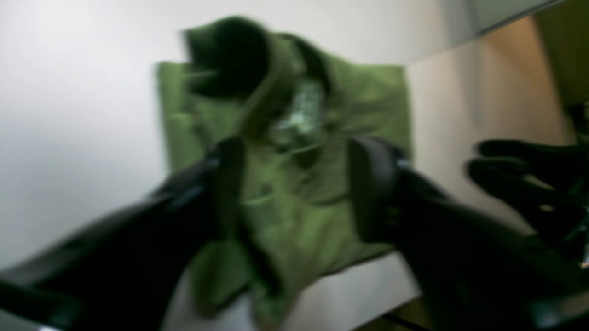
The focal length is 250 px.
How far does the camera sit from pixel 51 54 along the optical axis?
0.458ft

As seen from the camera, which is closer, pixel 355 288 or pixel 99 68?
pixel 99 68

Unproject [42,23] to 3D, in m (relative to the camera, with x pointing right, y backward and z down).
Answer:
(-0.147, -0.139, -0.083)

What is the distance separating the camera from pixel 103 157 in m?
0.145

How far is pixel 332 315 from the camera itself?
214mm

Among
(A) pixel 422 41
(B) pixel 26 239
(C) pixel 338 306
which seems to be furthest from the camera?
(A) pixel 422 41

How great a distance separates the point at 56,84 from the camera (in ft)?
0.455

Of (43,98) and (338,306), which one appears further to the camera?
(338,306)

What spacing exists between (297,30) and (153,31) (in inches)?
4.99

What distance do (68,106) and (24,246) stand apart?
3.02 inches

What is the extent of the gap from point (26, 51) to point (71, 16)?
32 mm

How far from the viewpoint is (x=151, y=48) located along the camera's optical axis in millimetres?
169

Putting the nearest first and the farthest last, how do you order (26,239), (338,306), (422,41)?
(26,239) → (338,306) → (422,41)

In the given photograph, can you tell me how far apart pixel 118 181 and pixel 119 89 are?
58 millimetres

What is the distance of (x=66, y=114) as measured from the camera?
13.9cm

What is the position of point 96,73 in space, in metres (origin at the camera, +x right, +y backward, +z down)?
(-0.123, -0.150, -0.058)

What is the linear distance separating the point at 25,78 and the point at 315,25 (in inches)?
8.94

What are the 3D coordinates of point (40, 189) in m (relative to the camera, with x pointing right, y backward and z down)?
(-0.135, -0.128, 0.011)

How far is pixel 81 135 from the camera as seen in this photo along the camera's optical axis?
0.463 ft

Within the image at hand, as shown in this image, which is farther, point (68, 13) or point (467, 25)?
point (467, 25)

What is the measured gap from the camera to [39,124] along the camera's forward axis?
0.132 m

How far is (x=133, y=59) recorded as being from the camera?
0.162m

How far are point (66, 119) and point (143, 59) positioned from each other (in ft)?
0.194
